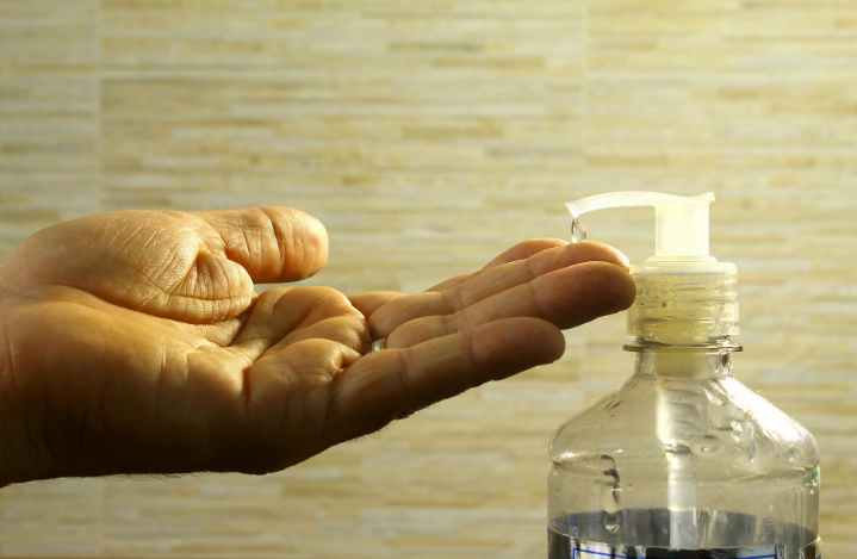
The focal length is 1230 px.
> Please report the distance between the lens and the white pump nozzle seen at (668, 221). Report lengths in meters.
about 0.330 m
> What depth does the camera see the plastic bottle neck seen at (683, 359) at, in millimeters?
about 341 mm
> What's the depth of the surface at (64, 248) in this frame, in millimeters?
about 373 mm
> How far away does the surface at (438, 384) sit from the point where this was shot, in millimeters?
about 321 mm
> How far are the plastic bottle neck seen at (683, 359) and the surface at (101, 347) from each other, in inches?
about 6.4 in
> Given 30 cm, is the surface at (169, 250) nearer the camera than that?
nope
